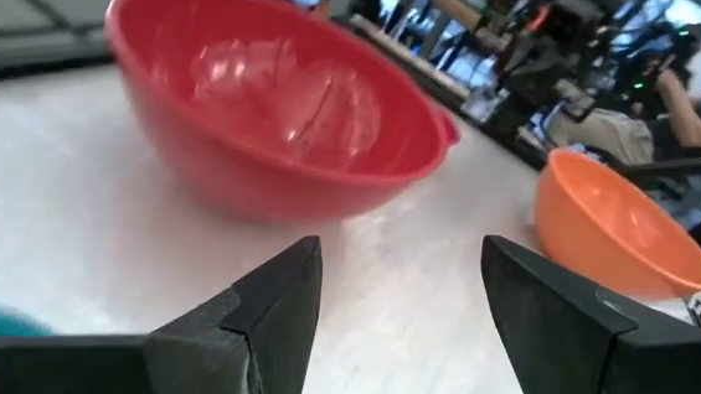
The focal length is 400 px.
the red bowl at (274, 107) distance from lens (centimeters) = 39
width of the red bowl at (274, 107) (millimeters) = 202
